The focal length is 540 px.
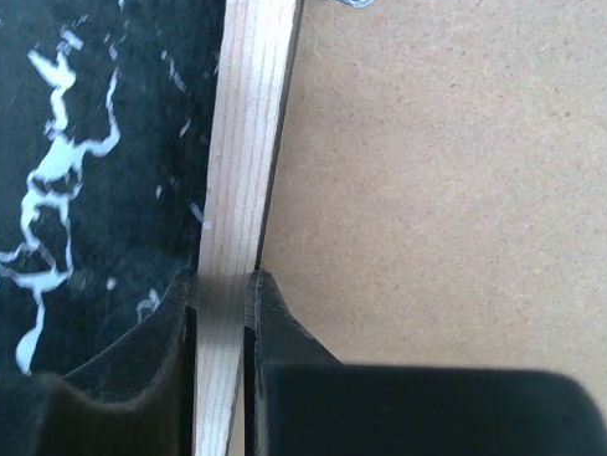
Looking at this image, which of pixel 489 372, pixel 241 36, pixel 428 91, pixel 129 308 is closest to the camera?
pixel 489 372

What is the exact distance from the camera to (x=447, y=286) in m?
0.161

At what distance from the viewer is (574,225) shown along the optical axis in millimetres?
152

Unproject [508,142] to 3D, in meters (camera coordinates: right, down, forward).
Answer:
(0.052, -0.022, 0.141)

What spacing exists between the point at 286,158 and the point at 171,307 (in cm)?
5.2

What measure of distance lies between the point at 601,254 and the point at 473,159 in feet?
0.155

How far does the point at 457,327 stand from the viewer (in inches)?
6.61

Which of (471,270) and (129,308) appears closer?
(471,270)

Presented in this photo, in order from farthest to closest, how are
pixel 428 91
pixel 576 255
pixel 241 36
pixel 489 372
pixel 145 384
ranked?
pixel 576 255 → pixel 428 91 → pixel 241 36 → pixel 145 384 → pixel 489 372

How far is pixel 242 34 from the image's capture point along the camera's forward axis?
0.114 m

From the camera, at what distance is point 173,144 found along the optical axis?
153mm

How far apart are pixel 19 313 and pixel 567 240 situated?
0.177 meters

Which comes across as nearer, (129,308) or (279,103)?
(279,103)

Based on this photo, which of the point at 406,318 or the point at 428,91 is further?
the point at 406,318

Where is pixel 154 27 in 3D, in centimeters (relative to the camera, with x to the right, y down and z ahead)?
(-3.9, -5.2, 13.7)

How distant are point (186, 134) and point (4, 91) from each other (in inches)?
2.10

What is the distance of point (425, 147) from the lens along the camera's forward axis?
14.1 centimetres

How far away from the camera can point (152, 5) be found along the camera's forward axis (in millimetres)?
135

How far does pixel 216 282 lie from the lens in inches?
5.42

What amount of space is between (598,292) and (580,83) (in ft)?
0.204

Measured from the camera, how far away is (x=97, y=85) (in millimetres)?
144

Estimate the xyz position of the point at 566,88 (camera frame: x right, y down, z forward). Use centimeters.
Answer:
(6.3, -3.4, 13.5)
